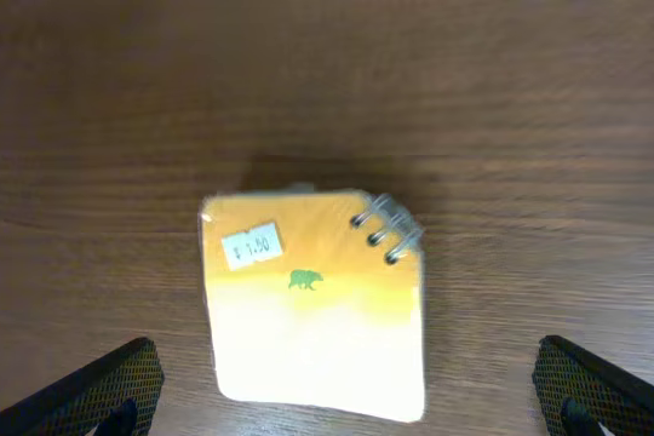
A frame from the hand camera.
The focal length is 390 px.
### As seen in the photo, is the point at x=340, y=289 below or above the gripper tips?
Above.

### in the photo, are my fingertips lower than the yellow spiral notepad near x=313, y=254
Yes.

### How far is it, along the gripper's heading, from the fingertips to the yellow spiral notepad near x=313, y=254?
4.4 cm.

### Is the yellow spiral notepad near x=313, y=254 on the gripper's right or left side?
Left.

